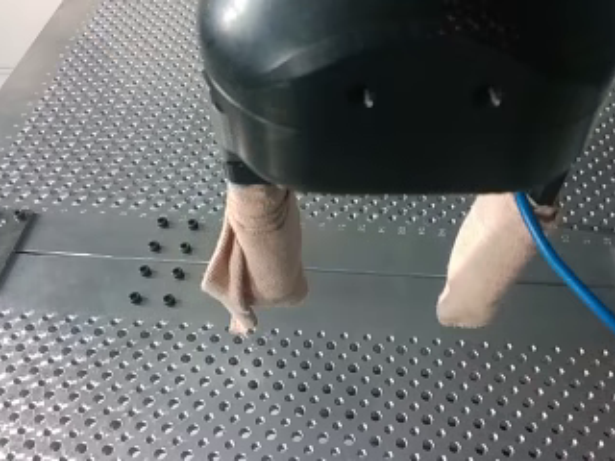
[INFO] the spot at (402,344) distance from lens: 19.4 inches
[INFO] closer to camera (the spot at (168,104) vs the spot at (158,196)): the spot at (158,196)
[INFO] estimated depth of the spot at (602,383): 18.1 inches
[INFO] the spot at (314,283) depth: 21.2 inches
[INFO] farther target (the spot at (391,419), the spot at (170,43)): the spot at (170,43)
